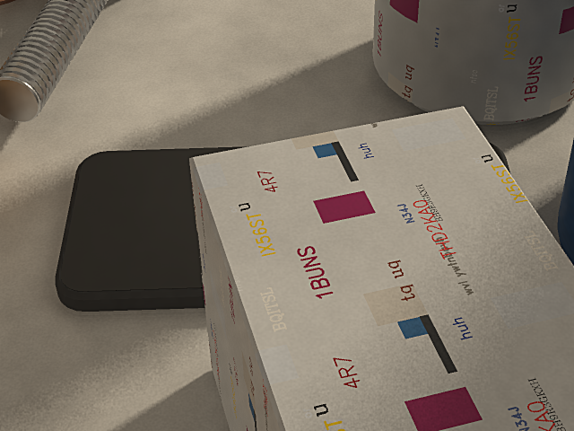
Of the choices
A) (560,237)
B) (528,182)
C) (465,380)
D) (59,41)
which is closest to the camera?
(465,380)

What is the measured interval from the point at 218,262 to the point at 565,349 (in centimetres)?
7.6

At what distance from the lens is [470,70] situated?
1.166 feet

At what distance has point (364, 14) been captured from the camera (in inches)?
17.10

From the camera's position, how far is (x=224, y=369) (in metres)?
0.260

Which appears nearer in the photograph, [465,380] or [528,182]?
[465,380]

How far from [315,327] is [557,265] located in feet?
0.172

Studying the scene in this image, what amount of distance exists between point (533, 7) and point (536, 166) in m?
0.055

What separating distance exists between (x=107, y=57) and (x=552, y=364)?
267mm

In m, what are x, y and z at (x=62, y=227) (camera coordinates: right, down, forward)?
(-0.073, 0.004, 0.340)

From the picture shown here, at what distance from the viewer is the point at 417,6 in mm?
351

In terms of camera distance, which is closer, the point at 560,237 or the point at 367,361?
the point at 367,361

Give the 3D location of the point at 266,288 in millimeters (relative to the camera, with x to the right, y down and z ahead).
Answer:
(-4, 15, 211)

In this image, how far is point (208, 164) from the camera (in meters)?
0.241

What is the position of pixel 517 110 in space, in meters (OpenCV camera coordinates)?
(0.081, -0.037, 0.365)

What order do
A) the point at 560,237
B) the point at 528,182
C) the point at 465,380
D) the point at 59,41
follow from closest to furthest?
1. the point at 465,380
2. the point at 560,237
3. the point at 528,182
4. the point at 59,41

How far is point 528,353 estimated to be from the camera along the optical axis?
0.646ft

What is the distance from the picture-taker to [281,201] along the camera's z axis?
0.231 metres

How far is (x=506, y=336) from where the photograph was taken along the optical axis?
200mm

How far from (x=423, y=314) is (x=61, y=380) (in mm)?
129

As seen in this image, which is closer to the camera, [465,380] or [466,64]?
[465,380]

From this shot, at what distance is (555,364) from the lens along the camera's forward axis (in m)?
0.195

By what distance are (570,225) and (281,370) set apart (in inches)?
6.05
